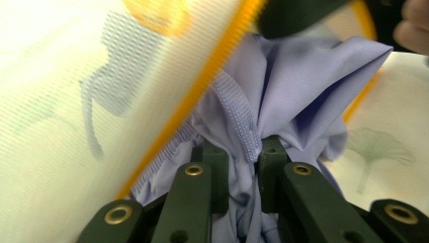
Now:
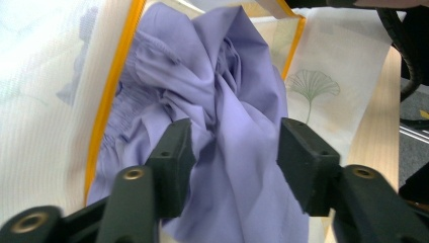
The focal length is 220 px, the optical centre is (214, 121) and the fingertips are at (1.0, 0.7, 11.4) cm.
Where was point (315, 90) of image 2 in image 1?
[378, 153]
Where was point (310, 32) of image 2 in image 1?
[385, 86]
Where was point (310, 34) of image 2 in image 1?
[384, 89]
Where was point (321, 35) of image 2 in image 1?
[400, 93]
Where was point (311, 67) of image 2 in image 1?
[377, 127]
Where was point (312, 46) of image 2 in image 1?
[384, 102]
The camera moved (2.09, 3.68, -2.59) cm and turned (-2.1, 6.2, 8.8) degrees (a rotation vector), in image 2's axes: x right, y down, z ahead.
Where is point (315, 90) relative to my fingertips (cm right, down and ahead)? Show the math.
Match in image 1: (378, 153)
Lens distortion: small
Without the rotation = (378, 153) rotated by (2.1, -6.2, -8.8) degrees = (345, 121)
Shift in y = 121 − 90 = 31 px
Pixels from centre = 121 − 121 = 0 px
Depth = (focal length × move down − pixels from centre × move ahead) ÷ shift = (220 × 3.68 − 0 × (-2.59)) ÷ 31 = (809.6 − 0) ÷ 31 = 809.6 ÷ 31 = 26.1 cm
Right of the camera = (x − centre x) × depth ÷ focal length = (315 − 214) × 26.1 ÷ 220 = 12.0 cm
Down from the camera = (y − centre y) × depth ÷ focal length = (90 − 121) × 26.1 ÷ 220 = -3.7 cm
From the fingertips = (right, down, depth) − fingertips = (12.0, -3.7, 26.1) − (1.0, 0.7, 11.4) = (11.0, -4.4, 14.7) cm
Between the fingers? no
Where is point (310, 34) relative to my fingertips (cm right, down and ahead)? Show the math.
Match in image 1: (384, 89)
Lens distortion: small
Without the rotation = (384, 89) rotated by (2.1, -6.2, -8.8) degrees = (343, 61)
Shift in x = 343 − 310 = 33 px
Pixels from centre = 343 − 214 = 129 px
Depth = (focal length × move right − pixels from centre × move ahead) ÷ shift = (220 × 2.09 − 129 × (-2.59)) ÷ 33 = (459.8 − (-334.11)) ÷ 33 = 793.91 ÷ 33 = 24.1 cm
Right of the camera = (x − centre x) × depth ÷ focal length = (310 − 214) × 24.1 ÷ 220 = 10.5 cm
Down from the camera = (y − centre y) × depth ÷ focal length = (34 − 121) × 24.1 ÷ 220 = -9.5 cm
From the fingertips = (right, down, depth) − fingertips = (10.5, -9.5, 24.1) − (1.0, 0.7, 11.4) = (9.5, -10.2, 12.7) cm
Between the fingers? no
